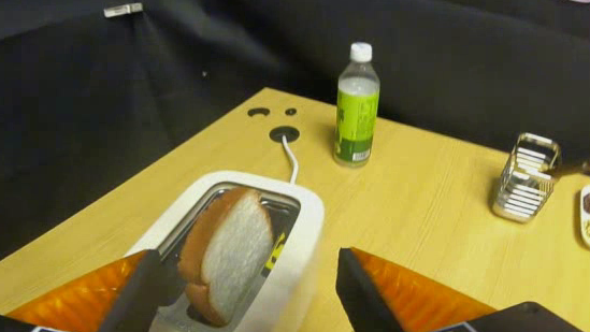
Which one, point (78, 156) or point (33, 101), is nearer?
point (33, 101)

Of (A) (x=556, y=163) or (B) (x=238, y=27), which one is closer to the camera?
(A) (x=556, y=163)

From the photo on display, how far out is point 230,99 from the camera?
2.928ft

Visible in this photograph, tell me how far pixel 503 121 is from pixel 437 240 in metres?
0.325

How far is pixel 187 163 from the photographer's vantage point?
1.888 ft

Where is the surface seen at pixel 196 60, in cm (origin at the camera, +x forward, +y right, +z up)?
(83.9, -25.2, 30.7)

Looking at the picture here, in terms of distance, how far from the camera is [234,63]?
809mm

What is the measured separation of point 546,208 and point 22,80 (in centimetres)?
102.9

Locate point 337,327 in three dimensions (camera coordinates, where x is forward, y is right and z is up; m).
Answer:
(0.345, 0.051, -0.202)

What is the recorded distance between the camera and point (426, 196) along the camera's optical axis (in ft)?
1.655

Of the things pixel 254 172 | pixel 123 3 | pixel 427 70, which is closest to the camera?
pixel 254 172

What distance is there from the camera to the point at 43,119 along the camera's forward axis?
0.639m

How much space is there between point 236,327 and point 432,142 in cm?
52.9

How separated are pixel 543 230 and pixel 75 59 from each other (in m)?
0.984

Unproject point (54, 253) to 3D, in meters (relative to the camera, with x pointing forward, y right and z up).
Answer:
(0.402, -0.332, -0.157)

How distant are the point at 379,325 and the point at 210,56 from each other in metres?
0.847

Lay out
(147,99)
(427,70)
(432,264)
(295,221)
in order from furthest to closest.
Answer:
(147,99)
(427,70)
(432,264)
(295,221)

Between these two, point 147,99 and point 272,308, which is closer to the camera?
point 272,308

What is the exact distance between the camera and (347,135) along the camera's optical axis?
531mm

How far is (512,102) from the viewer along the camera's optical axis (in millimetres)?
552

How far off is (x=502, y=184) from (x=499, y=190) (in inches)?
0.52

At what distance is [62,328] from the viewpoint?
0.077 metres

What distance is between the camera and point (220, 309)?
183 mm
